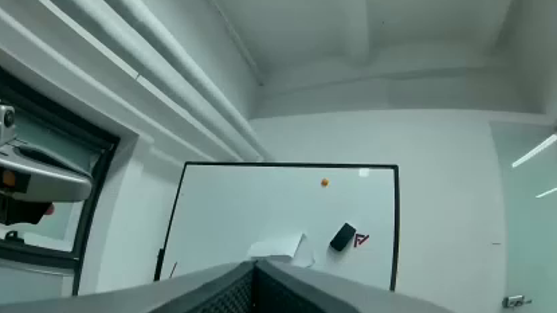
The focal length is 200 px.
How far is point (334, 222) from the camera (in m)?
0.809
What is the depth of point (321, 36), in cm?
196.0
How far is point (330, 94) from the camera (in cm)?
204.7
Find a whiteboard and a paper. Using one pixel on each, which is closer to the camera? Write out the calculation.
Whiteboard: pixel (231, 207), depth ≈ 103.9 cm
Paper: pixel (294, 250), depth ≈ 78.2 cm
Depths: 78.2 < 103.9
Closer to the camera: paper
